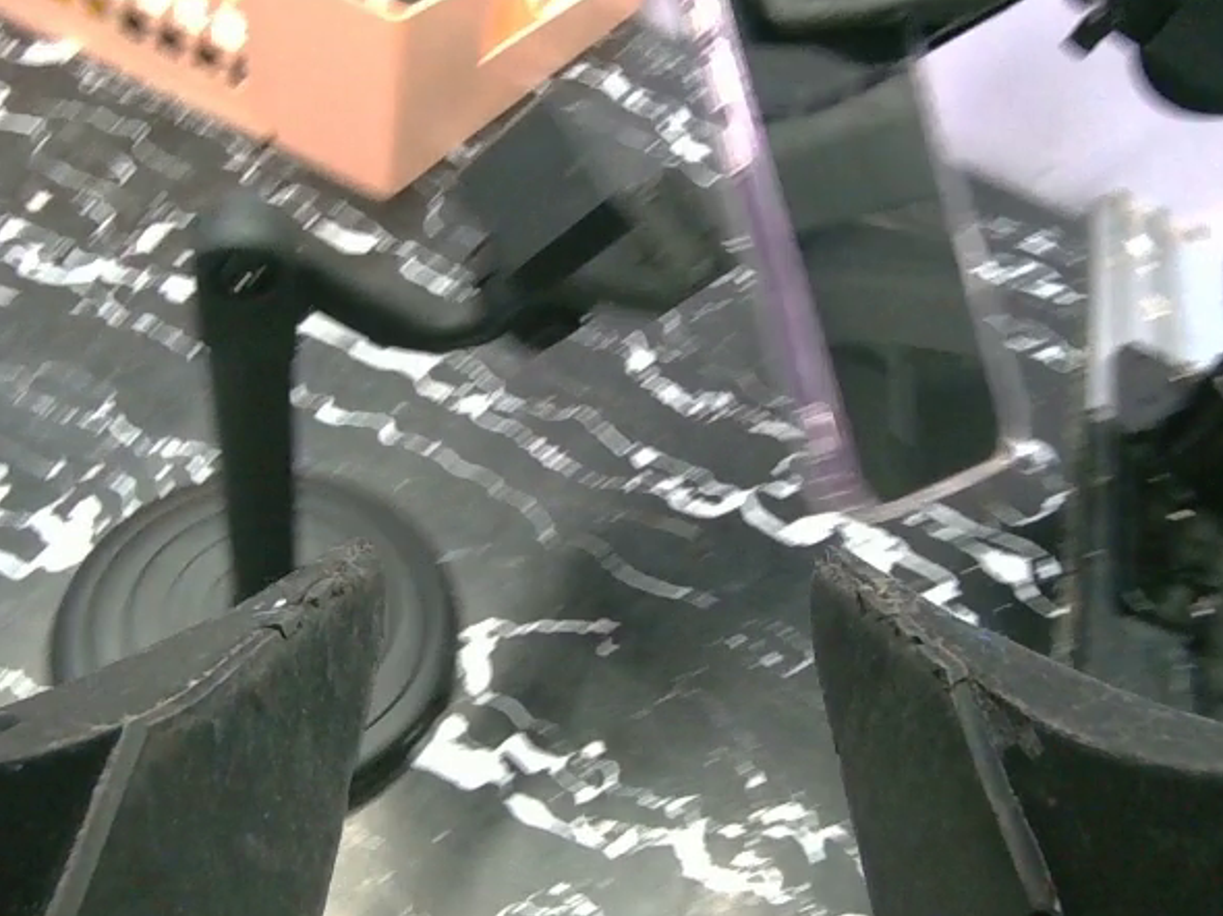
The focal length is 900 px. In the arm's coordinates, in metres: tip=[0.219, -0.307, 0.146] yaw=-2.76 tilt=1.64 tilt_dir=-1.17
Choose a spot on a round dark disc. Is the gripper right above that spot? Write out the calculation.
Round dark disc: pixel (152, 585)
Where the gripper would land: (474, 847)
Offset right in the image ≈ -0.104 m
Offset up in the image ≈ 0.065 m
Image right, in the arm's axes = (cos(yaw), sin(yaw)) = (cos(-2.76), sin(-2.76)) = (-0.928, -0.372)
Image up, in the arm's axes = (-sin(yaw), cos(yaw)) = (0.372, -0.928)
Move = offset right · image right + offset up · image up = -0.104 · (-0.928, -0.372) + 0.065 · (0.372, -0.928) = (0.121, -0.022) m
New position = tip + move = (0.219, -0.307) + (0.121, -0.022) = (0.340, -0.329) m
Length of the move = √(0.121² + (-0.022)²) = 0.123 m
Lined up (within 0.02 m)? 0.123 ≥ 0.02, so no
